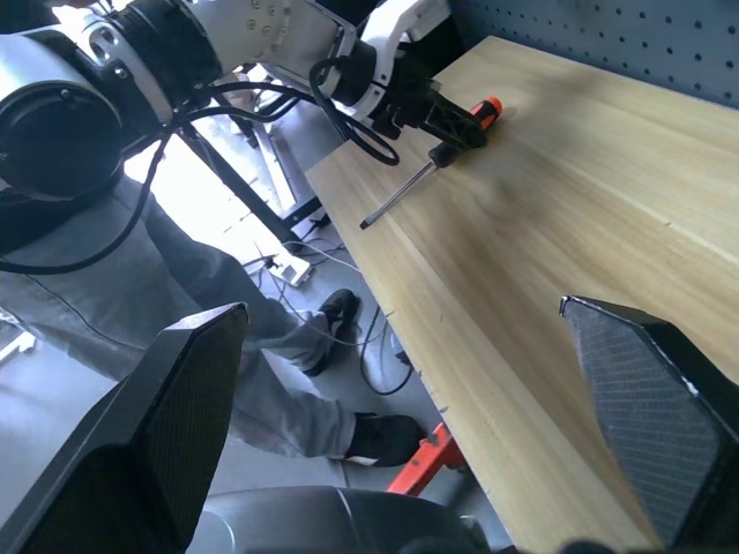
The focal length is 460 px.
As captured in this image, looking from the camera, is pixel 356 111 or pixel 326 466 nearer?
pixel 356 111

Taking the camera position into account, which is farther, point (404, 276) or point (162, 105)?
point (404, 276)

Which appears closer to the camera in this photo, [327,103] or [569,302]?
[569,302]

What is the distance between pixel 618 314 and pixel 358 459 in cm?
101.9

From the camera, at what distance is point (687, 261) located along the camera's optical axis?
27.2 cm

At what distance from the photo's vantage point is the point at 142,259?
62.3 centimetres

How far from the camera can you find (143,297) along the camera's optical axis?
63.0 cm

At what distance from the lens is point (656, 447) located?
0.071 meters

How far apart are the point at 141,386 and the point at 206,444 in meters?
0.018

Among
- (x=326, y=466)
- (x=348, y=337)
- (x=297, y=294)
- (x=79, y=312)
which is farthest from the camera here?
(x=297, y=294)

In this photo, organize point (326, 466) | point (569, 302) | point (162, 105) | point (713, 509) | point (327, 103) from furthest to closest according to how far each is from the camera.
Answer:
point (326, 466), point (327, 103), point (162, 105), point (569, 302), point (713, 509)

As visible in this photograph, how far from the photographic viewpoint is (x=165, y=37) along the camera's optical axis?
0.845 ft

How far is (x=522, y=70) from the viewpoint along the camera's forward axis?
482 millimetres

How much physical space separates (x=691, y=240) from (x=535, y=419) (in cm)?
14.8

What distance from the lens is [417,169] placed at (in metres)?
0.468

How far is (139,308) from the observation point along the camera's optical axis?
24.64 inches

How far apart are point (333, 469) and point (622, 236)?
93.6 centimetres

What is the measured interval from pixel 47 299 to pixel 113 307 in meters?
0.075

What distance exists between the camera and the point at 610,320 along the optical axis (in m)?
0.084

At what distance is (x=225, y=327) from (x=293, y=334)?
1.044 m

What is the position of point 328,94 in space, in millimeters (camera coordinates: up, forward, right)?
(138, 342, -27)

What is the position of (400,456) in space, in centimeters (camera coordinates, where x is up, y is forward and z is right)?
(-38.9, 98.4, 7.6)

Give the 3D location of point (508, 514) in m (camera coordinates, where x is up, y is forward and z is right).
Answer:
(-0.126, 0.240, 0.076)
